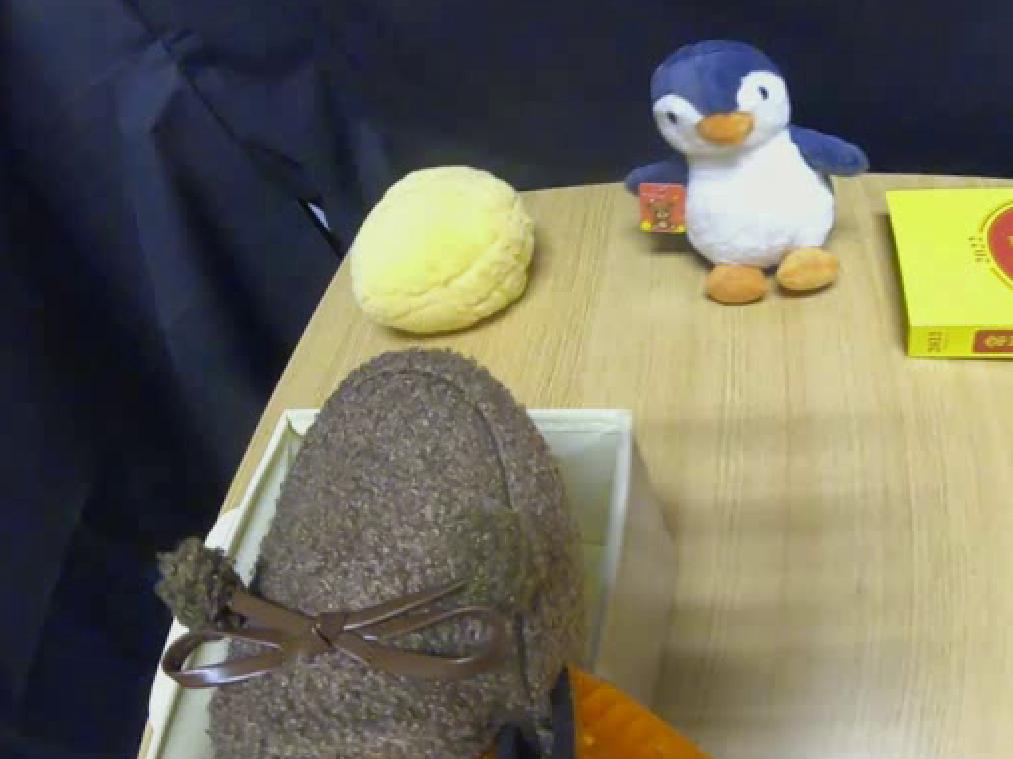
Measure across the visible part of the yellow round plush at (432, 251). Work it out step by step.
True size ≈ 15.6 cm
Edges: (350, 251), (533, 251)
Size in pixels = 533 - 350 = 183 px
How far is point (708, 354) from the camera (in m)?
0.495
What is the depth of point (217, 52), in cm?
67.1
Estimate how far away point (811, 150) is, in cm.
42.8
